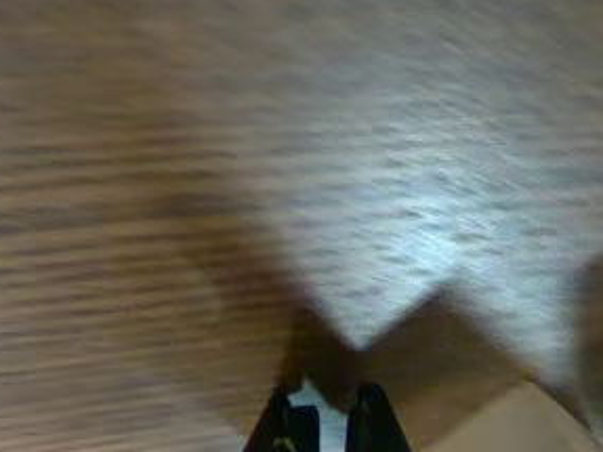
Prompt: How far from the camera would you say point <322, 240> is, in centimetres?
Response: Looks like 8.2 cm.

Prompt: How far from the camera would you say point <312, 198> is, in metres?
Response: Point <312, 198> sits about 0.078 m away.

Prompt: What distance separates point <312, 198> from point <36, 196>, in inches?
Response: It comes to 1.2 in.

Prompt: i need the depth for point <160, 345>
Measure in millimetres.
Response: Its depth is about 85 mm.

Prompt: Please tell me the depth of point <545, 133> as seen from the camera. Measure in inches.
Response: Looks like 3.2 in.

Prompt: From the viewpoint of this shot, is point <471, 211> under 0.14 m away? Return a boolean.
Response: true

